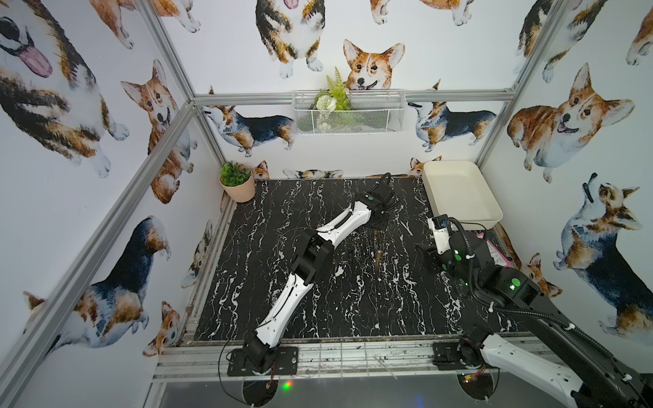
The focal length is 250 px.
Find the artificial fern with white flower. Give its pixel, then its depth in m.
(335, 97), 0.834 m
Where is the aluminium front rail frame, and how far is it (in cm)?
(375, 359), 76.2 cm
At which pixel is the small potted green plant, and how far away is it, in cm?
(237, 180), 105.2 cm
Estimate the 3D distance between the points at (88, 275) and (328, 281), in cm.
62.7
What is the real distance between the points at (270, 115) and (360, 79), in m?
0.376
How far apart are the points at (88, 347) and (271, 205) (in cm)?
69.7
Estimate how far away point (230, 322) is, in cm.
82.9
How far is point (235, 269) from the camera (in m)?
0.945
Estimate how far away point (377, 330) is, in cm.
80.8
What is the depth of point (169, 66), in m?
0.825
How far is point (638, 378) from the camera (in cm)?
40.3
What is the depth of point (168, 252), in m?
0.802
